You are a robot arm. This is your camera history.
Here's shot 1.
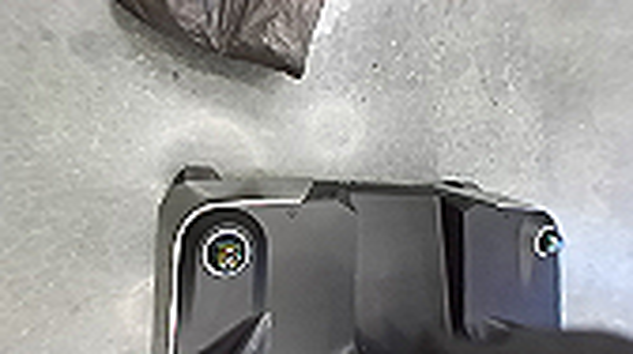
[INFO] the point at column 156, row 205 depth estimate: 63.1 cm
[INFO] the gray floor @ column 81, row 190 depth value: 58.9 cm
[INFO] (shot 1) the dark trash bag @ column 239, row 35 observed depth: 50.4 cm
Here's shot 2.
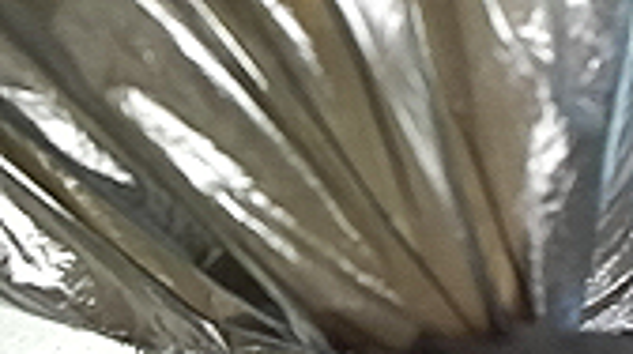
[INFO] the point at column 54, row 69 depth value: 10.0 cm
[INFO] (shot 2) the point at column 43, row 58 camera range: 9.8 cm
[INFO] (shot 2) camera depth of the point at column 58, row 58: 9.8 cm
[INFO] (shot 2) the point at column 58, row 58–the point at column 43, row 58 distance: 0.4 cm
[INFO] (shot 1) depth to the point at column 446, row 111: 87.9 cm
